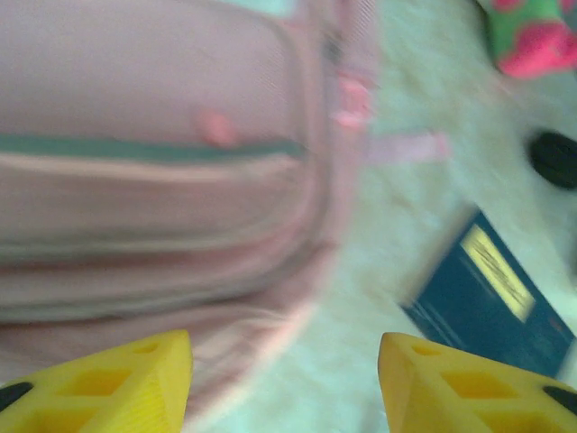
Q1. Before grasping the large pink fabric backpack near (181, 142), should you move the gripper right? (yes/no)
A1. No

Q2. Estimate how much forward motion is left before the fingertips draw level with the large pink fabric backpack. No need to be exact.
A2. Along the tool axis, the large pink fabric backpack sits beyond the tool tip by 0.11 meters.

